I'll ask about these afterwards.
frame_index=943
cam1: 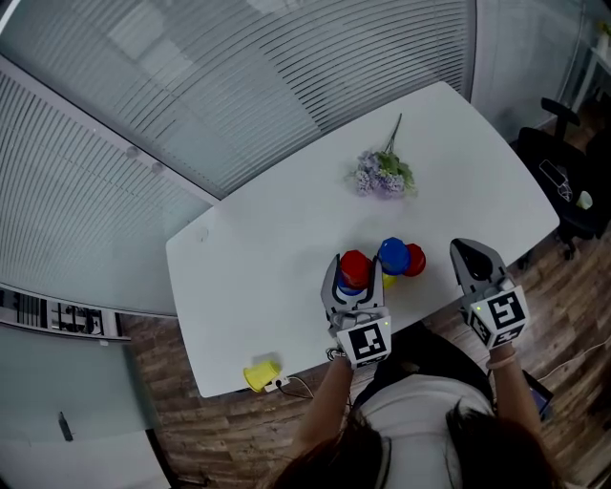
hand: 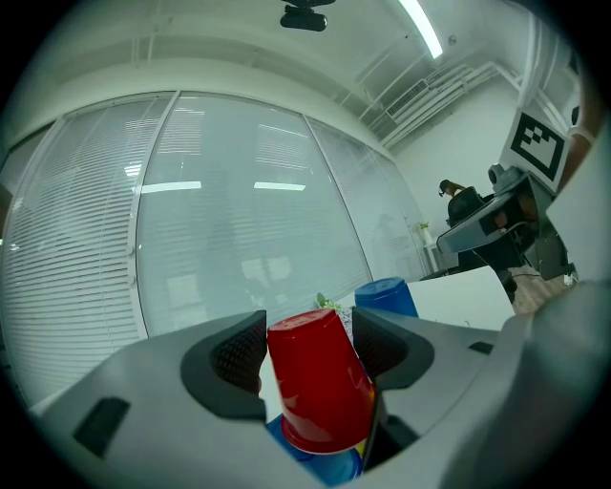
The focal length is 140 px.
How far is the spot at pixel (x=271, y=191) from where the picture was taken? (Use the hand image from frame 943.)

Approximately 68.8 cm.

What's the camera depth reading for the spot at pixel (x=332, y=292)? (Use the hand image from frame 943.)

Approximately 66.8 cm.

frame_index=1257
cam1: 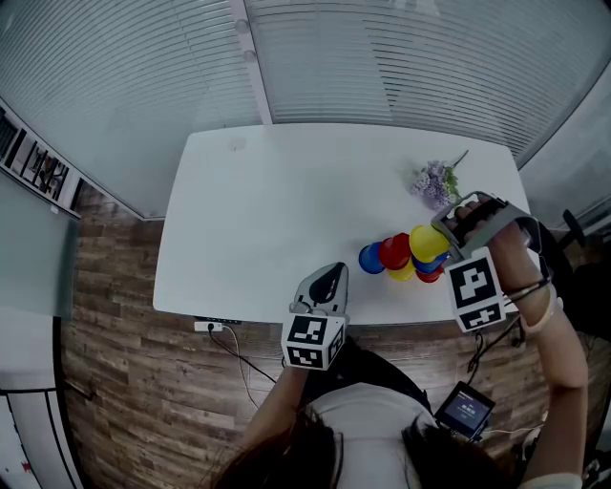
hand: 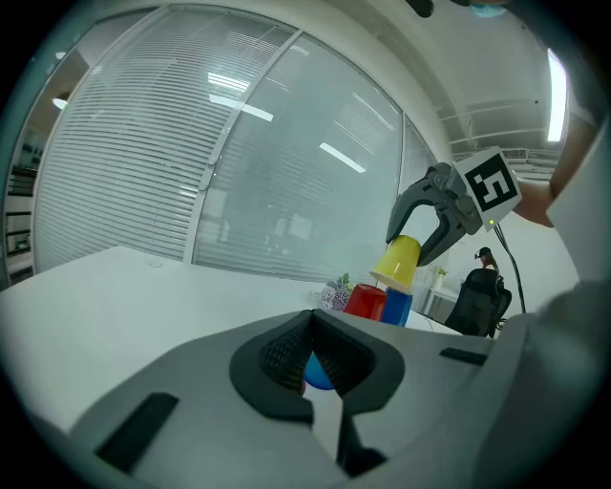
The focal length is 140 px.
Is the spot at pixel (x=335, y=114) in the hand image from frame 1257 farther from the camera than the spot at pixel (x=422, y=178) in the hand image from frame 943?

Nope.

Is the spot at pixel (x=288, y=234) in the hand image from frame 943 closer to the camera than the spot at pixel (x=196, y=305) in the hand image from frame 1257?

Nope.

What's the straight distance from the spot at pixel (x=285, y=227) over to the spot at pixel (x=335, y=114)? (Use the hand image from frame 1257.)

Approximately 68.8 cm.

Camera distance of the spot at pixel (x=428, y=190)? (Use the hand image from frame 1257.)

Approximately 16.6 cm.

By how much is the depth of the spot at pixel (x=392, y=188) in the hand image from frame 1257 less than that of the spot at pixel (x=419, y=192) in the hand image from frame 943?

131.1 cm.

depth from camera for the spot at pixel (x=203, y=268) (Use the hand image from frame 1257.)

Approximately 44.2 cm.

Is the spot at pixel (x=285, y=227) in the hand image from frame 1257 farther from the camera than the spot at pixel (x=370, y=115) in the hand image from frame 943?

Nope.

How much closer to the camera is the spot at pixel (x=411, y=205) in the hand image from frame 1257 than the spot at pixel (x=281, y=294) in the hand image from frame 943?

35.8 cm.

